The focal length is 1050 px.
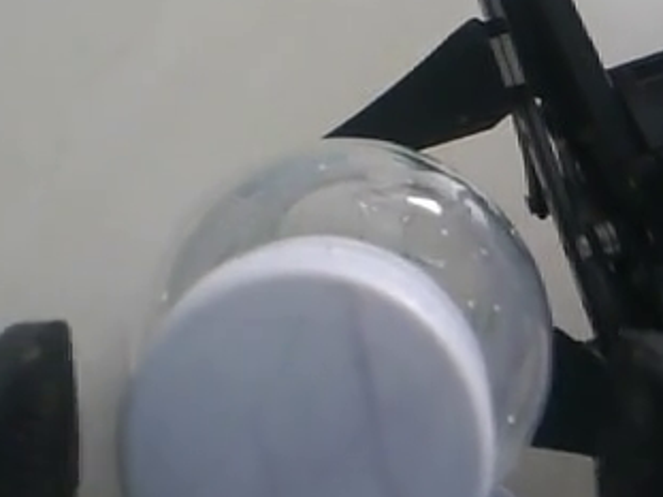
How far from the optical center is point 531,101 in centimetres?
22.9

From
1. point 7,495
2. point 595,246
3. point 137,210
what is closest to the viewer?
point 7,495

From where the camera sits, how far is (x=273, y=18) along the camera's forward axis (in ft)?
1.13

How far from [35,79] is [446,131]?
15.6 cm

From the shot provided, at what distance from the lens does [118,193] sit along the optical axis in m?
0.33

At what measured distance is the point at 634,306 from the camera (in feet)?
0.72

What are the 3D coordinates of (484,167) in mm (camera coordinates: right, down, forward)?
(51, -27, 347)

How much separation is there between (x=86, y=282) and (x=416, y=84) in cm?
13.7

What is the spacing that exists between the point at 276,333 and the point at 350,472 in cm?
1.4

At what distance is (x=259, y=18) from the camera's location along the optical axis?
34.4cm

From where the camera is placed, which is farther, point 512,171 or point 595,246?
point 512,171

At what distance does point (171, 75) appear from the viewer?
0.34 meters

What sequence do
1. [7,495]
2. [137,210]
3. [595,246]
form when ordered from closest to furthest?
[7,495] < [595,246] < [137,210]

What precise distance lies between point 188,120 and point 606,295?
162 millimetres

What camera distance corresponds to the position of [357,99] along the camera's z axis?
1.131 ft

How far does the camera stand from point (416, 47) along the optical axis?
0.35 m

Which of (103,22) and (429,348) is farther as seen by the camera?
(103,22)

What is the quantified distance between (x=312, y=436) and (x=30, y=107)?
254 millimetres

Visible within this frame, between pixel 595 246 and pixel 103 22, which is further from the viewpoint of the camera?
pixel 103 22

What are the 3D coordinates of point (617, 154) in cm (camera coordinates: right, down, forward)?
(5.8, -1.9, 21.3)

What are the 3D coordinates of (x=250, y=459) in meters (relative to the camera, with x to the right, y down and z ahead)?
(-0.007, 0.019, 0.101)

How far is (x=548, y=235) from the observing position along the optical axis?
34.5cm
